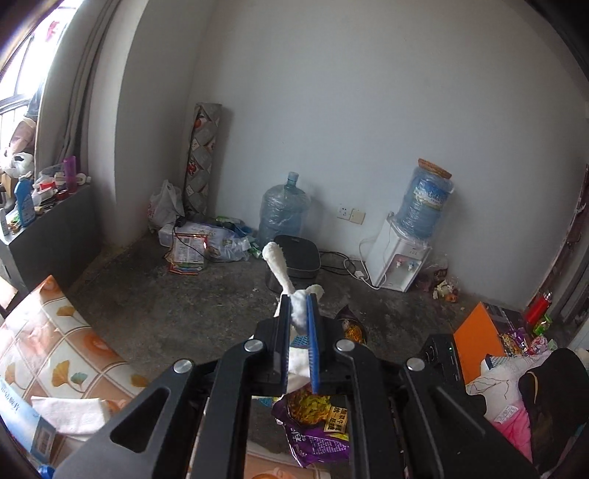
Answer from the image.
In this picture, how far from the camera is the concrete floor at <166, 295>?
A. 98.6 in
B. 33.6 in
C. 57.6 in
B
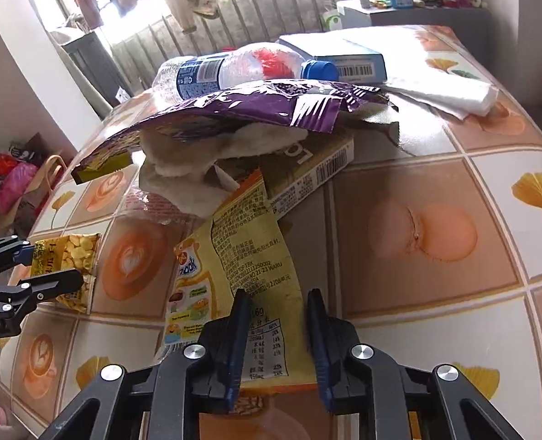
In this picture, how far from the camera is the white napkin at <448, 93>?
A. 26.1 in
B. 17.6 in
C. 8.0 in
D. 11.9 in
C
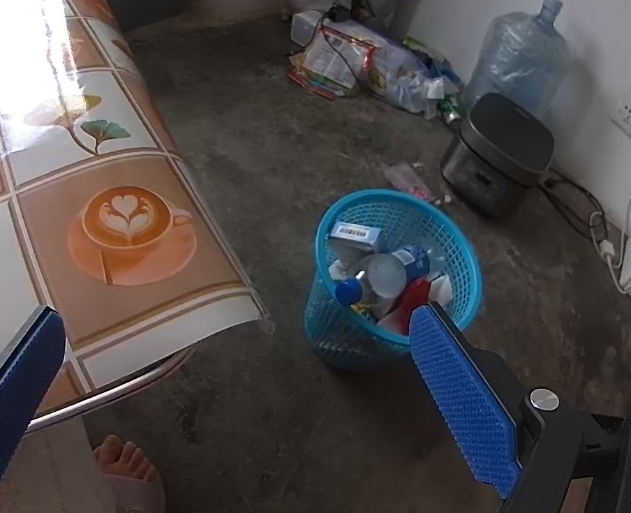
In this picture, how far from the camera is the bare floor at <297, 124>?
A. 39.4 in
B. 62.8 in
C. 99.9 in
A
